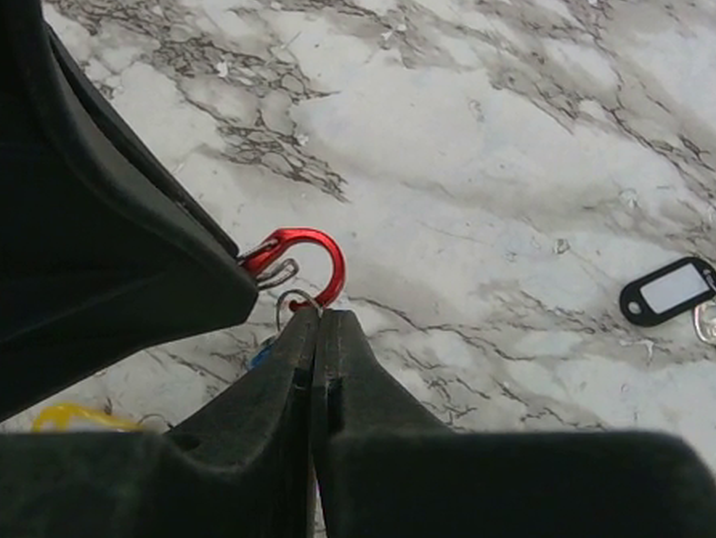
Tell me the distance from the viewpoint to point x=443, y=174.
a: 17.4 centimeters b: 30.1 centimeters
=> b
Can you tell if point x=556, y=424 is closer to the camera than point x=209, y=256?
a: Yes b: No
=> b
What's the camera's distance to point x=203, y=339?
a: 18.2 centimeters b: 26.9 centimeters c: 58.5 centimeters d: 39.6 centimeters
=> b
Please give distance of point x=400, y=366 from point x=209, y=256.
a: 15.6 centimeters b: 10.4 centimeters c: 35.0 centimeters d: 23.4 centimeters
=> a
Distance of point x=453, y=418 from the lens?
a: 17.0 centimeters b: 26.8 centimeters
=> b
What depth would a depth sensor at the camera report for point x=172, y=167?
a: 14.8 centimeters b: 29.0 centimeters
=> b
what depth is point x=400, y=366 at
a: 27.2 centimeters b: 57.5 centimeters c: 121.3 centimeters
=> a
